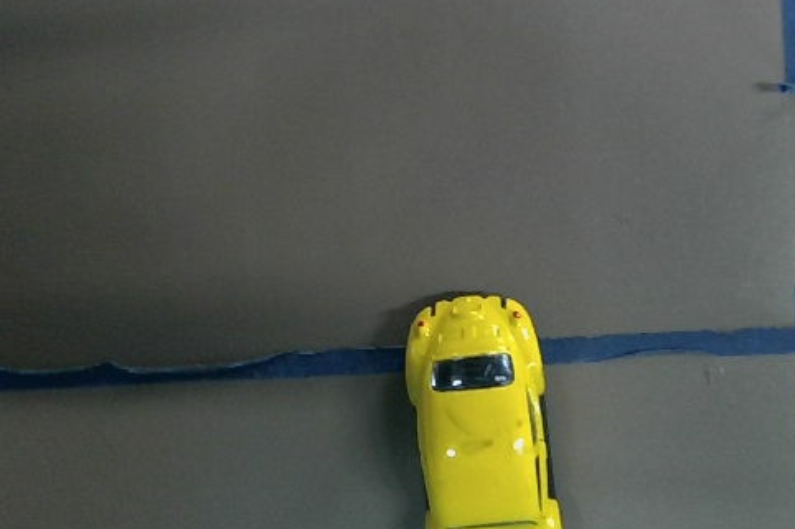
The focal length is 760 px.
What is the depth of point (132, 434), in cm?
27.8
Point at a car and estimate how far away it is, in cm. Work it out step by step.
Position in the image: (474, 360)
Endpoints: (421, 456), (549, 442)
Apparent span = √((549 - 421)² + (456 - 442)²) = 129 px
Real span ≈ 4.2 cm
Depth = focal length × real span / apparent span = 760 × 4.2 / 129 = 24.7 cm
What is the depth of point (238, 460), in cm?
27.7
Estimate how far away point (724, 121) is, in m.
0.265
